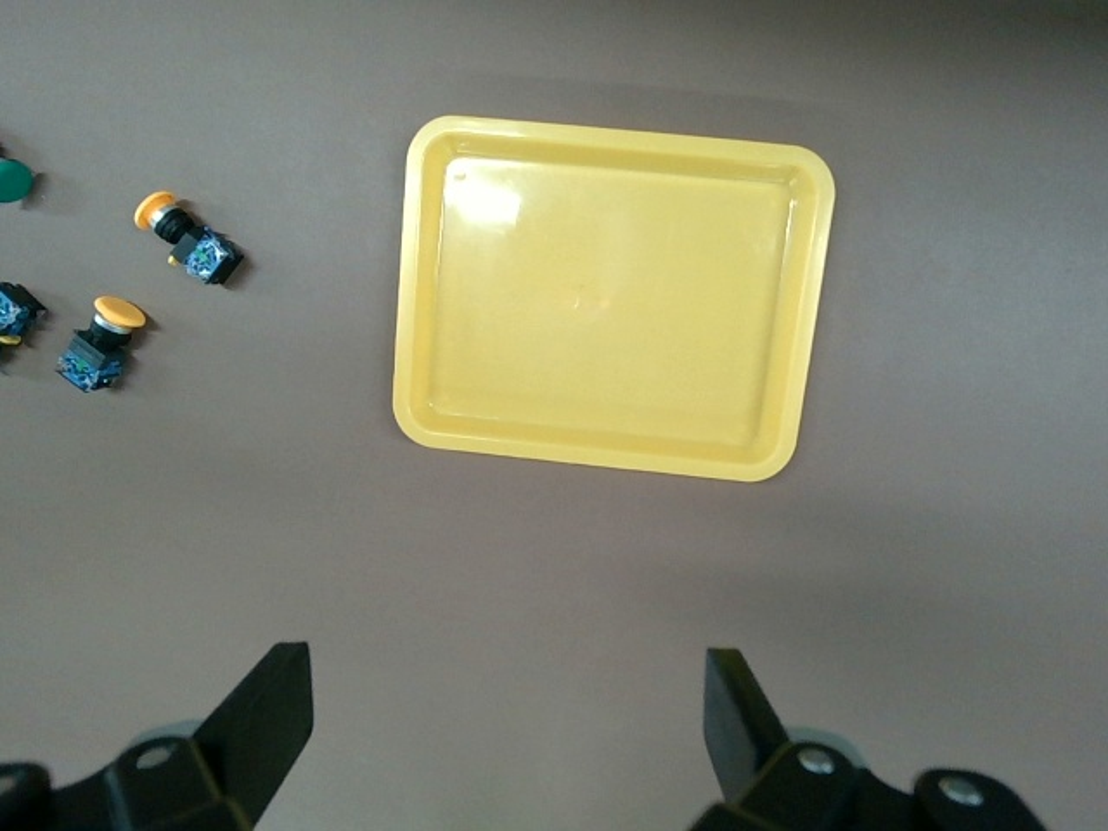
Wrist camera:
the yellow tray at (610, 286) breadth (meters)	0.33
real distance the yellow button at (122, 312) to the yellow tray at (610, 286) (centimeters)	41
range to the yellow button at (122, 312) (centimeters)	56
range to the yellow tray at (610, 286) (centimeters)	56
